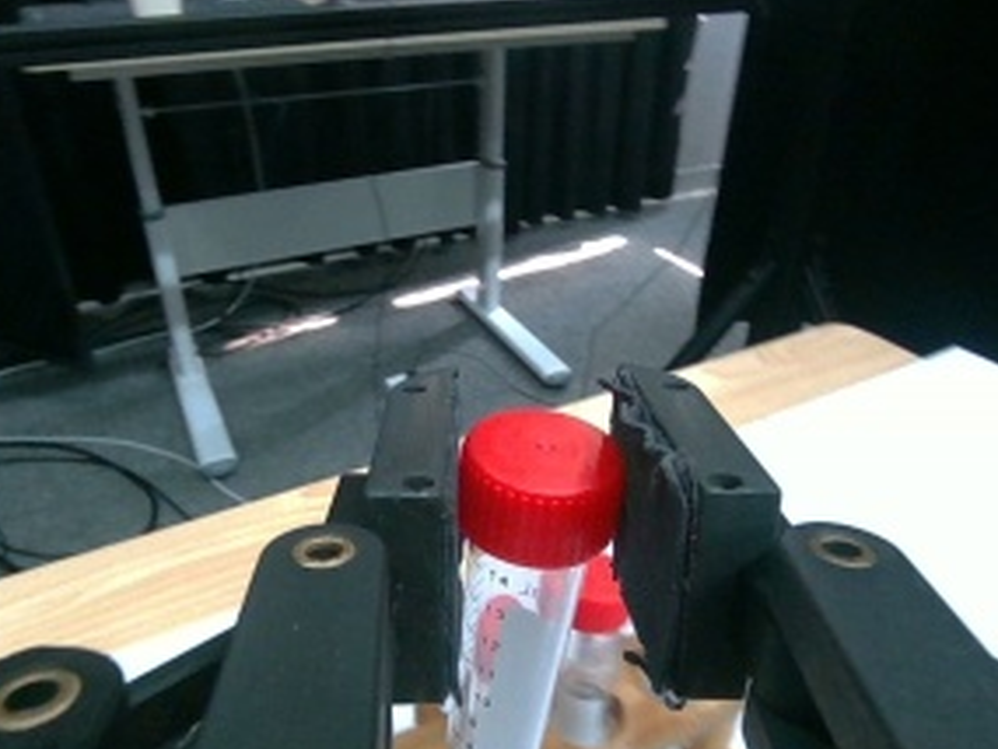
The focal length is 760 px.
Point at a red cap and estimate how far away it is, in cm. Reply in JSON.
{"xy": [537, 488], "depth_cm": 8.7}
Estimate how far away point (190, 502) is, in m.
1.371
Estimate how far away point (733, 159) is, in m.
1.416
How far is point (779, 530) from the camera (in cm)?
7.3
